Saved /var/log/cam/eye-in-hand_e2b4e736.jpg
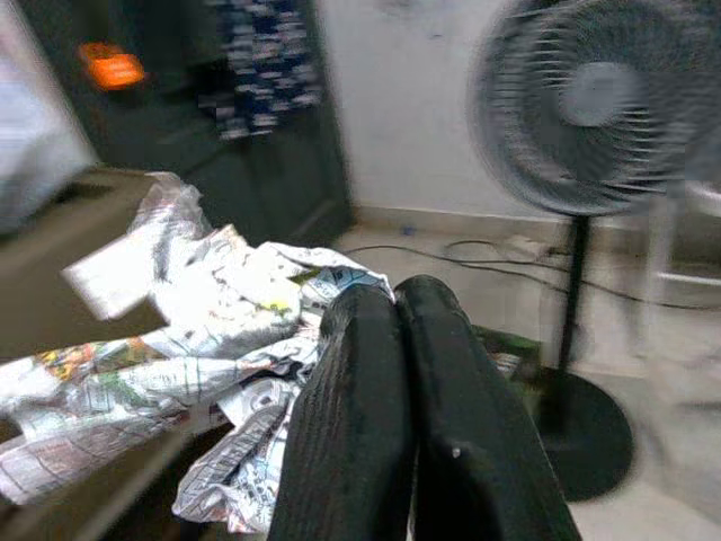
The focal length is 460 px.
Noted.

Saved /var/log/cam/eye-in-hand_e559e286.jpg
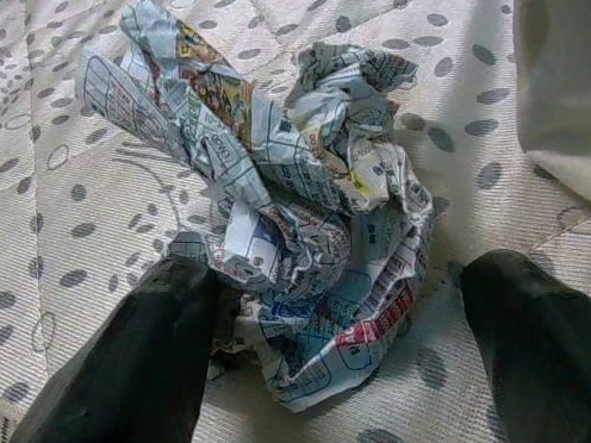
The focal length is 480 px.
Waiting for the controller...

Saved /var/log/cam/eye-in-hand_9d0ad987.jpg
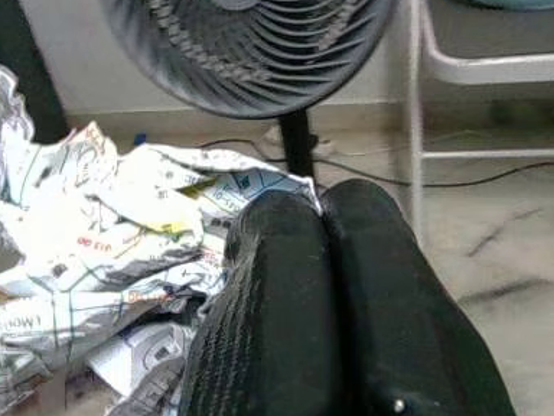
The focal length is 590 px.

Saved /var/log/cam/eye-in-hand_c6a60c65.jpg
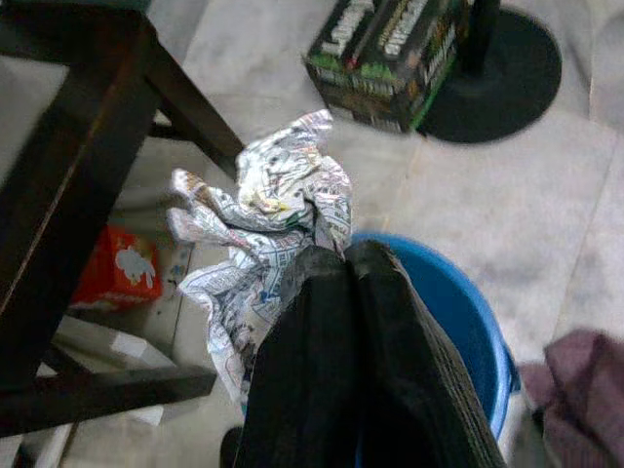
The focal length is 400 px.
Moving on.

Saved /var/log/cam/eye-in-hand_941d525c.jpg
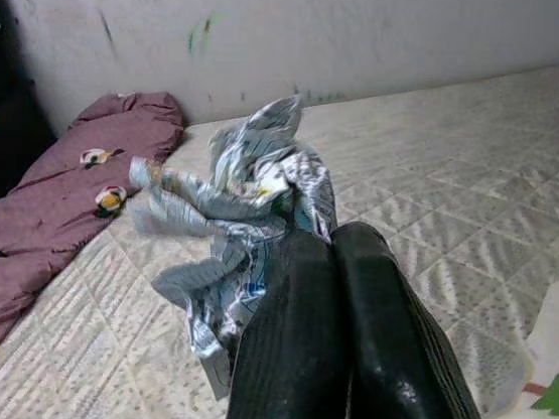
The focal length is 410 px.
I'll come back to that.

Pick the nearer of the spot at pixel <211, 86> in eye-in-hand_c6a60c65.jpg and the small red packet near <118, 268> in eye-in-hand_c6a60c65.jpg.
The small red packet near <118, 268> in eye-in-hand_c6a60c65.jpg
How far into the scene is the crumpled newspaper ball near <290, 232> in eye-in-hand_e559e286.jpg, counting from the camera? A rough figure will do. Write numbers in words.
Nine centimetres
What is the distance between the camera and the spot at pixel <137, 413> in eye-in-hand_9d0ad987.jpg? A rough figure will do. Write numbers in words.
Ten centimetres
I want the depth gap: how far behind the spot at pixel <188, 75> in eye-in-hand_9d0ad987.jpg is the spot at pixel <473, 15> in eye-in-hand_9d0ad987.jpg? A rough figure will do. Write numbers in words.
Forty-four centimetres
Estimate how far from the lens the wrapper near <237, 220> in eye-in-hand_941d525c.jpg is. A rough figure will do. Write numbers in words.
Twelve centimetres
